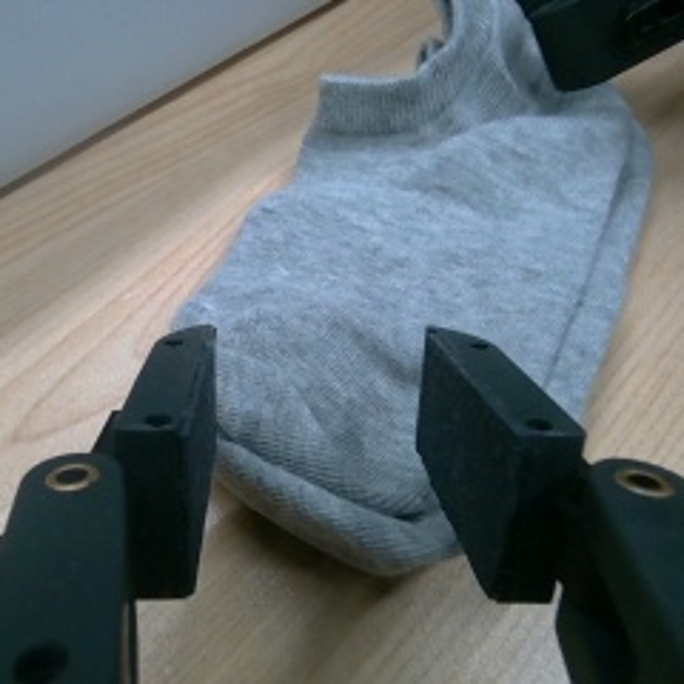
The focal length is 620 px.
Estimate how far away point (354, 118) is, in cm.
16.6
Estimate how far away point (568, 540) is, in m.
0.07
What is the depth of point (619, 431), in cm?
12.7
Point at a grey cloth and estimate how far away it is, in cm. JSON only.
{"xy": [454, 215], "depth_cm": 15.0}
